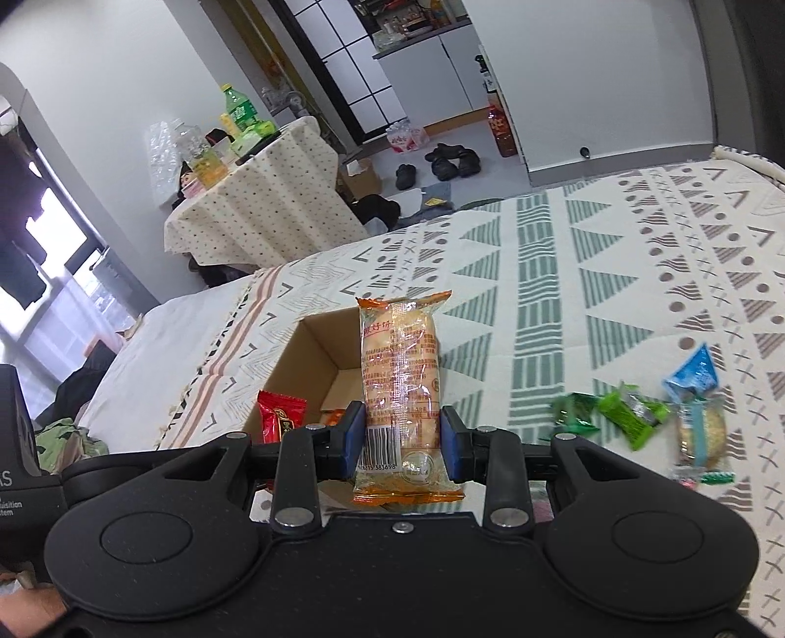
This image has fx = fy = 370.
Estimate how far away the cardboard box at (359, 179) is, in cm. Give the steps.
True span ≈ 19.6 cm
Opposite edges: (345, 185), (376, 173)
Span in the image = √((376 - 345)² + (185 - 173)²) = 33 px
Depth = focal length · true span / span in the image = 370 · 19.6 / 33 = 219.8 cm
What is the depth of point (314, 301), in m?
0.66
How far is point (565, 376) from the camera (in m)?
0.33
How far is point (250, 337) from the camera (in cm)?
68.3
